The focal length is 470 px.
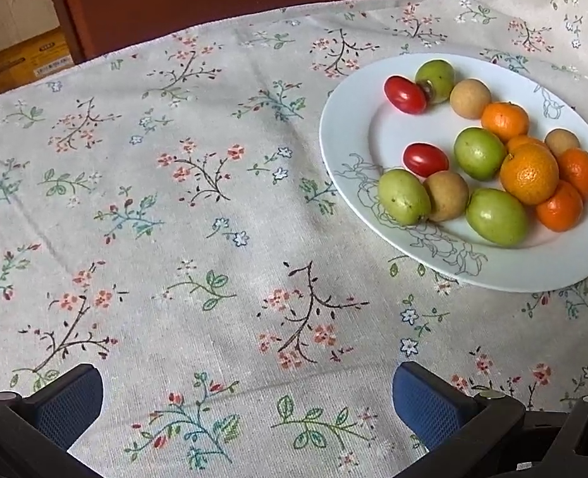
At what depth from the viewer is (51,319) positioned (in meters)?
0.22

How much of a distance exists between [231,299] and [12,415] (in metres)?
0.15

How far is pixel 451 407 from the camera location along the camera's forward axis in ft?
0.34

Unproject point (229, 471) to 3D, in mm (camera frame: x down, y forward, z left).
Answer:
(98, 181, 26)

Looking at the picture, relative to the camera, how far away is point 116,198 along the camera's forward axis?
27.1 cm

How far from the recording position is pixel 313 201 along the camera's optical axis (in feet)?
0.88

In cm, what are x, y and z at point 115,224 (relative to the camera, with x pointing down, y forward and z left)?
(-0.9, 25.9, 10.3)

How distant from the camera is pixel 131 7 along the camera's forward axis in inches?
12.96

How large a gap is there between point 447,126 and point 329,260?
0.13 m

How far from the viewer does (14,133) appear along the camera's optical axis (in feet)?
1.01

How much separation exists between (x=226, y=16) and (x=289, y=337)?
0.921 ft

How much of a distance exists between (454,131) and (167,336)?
221 mm

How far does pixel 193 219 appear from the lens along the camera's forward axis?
0.859 feet

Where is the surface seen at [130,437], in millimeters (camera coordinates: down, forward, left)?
(88, 187, 71)

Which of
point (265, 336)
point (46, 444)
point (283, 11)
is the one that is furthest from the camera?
point (283, 11)

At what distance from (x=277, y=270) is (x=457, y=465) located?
0.17 metres

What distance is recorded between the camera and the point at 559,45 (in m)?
0.38

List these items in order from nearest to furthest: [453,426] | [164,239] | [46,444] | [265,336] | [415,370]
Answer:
1. [46,444]
2. [453,426]
3. [415,370]
4. [265,336]
5. [164,239]

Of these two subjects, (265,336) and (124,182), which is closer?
(265,336)

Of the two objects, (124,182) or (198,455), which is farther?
(124,182)

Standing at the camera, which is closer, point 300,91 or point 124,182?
point 124,182

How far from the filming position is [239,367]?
0.692 feet

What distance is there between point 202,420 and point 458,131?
23.7 centimetres
